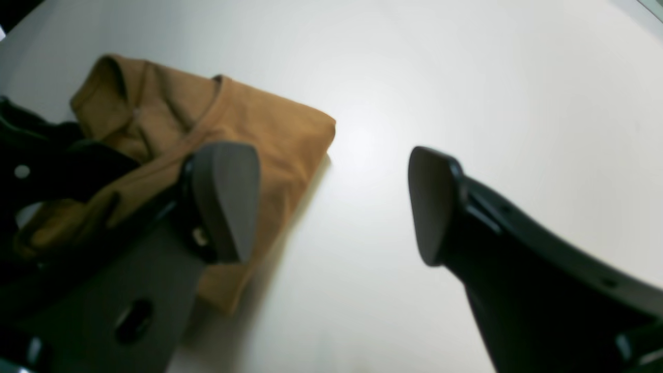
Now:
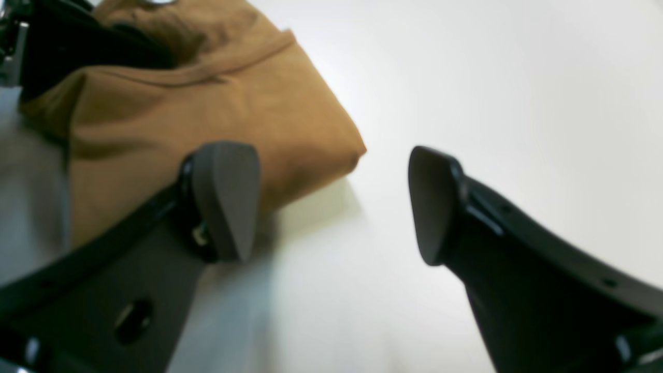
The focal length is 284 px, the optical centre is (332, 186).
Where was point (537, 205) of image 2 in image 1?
hidden
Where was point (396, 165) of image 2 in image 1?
hidden
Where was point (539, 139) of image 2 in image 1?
[635, 248]
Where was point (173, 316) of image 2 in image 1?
on the gripper
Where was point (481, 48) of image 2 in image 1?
[567, 147]
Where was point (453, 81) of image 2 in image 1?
[541, 180]
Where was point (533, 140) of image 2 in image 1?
[628, 249]
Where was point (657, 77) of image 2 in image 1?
out of view
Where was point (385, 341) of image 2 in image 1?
out of view
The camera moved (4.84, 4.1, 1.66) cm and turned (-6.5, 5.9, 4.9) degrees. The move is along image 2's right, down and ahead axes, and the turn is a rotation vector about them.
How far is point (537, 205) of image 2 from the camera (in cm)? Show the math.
Match in image 1: hidden, so can't triangulate
Estimated depth ≈ 21.3 cm
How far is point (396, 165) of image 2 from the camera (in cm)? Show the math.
Match in image 1: hidden, so can't triangulate
Estimated depth ≈ 21.4 cm
